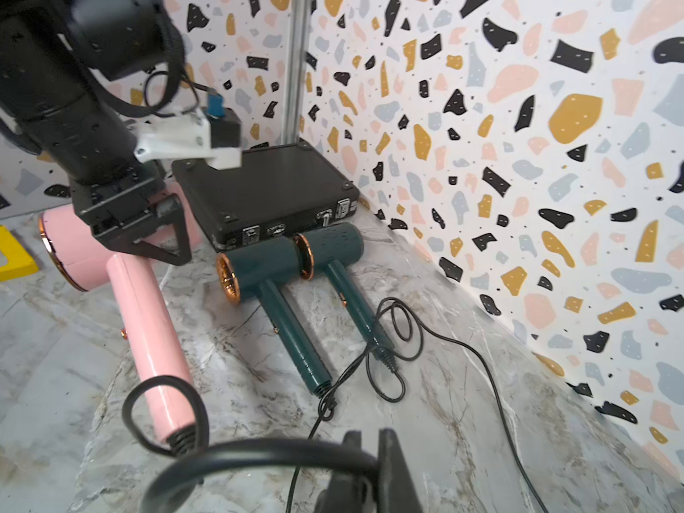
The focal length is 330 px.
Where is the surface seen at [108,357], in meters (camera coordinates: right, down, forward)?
(-0.280, 0.115, 0.425)

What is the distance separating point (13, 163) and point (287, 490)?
2.105ft

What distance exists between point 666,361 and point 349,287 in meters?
0.470

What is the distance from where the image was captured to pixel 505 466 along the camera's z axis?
0.413 m

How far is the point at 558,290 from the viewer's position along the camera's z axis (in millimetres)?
515

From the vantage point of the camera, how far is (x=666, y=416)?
1.470ft

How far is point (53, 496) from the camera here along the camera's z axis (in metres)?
0.330

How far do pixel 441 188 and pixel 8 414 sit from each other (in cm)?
65.2

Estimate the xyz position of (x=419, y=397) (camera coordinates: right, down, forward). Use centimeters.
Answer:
(11.2, 18.8, 45.9)

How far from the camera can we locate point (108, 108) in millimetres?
275

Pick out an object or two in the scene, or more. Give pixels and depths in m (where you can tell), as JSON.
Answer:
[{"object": "black cord", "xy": [263, 448]}, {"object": "pink hair dryer", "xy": [147, 324], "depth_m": 0.289}]

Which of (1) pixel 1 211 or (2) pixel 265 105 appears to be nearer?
(1) pixel 1 211

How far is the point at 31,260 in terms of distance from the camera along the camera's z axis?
1.586 feet

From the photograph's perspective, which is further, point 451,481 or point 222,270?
point 222,270

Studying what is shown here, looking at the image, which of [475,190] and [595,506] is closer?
[595,506]

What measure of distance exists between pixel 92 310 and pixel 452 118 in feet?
1.980

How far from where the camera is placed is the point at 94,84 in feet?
0.853

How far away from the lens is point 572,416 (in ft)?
1.576
